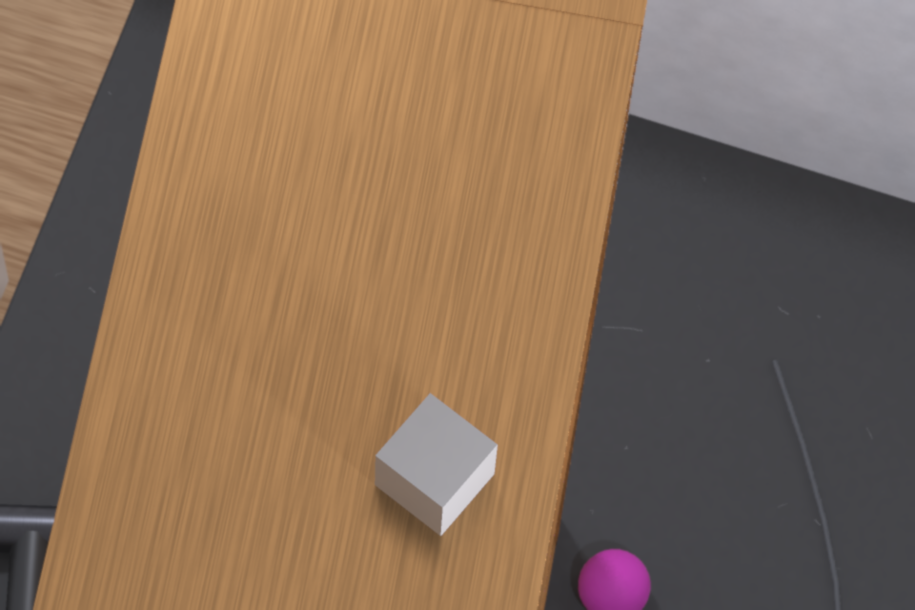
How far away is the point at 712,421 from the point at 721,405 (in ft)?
0.037

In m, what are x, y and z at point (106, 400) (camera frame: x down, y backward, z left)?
(0.036, -1.421, 0.134)

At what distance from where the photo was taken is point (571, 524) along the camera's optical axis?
2088mm

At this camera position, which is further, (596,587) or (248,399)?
(596,587)

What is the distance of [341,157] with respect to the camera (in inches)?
57.57

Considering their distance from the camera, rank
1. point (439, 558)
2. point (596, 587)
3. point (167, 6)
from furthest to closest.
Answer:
point (167, 6) > point (596, 587) > point (439, 558)

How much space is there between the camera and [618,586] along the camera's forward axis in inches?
80.10

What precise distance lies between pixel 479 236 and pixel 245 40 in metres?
0.125

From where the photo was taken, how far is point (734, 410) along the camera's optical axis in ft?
6.947

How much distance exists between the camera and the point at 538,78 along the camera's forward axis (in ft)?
4.849

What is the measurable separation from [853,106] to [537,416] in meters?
0.707

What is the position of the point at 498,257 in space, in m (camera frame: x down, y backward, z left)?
(-0.018, -1.448, -0.016)

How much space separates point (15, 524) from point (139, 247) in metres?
0.634

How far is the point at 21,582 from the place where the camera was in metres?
2.040

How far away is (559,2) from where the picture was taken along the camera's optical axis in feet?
4.890

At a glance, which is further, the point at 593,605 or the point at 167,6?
the point at 167,6

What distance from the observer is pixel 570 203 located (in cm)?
145.8
